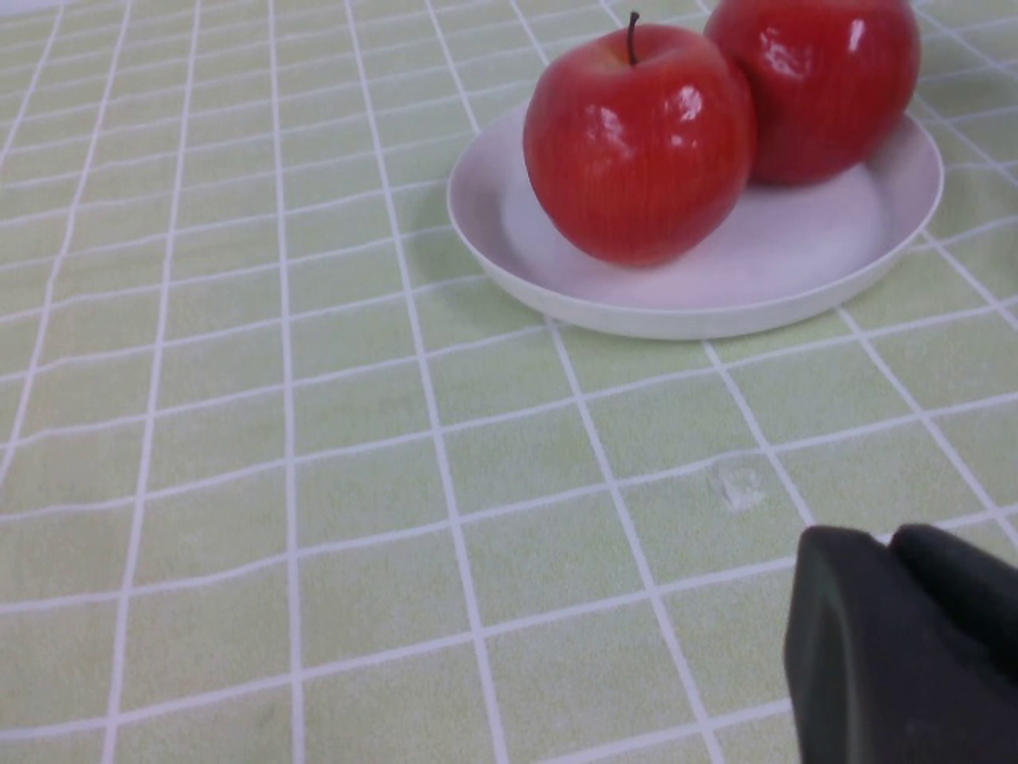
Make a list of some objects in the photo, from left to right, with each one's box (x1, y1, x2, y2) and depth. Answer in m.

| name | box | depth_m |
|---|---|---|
| white plate | [447, 103, 943, 339] | 0.352 |
| red apple | [523, 14, 756, 266] | 0.303 |
| red apple | [705, 0, 921, 185] | 0.336 |

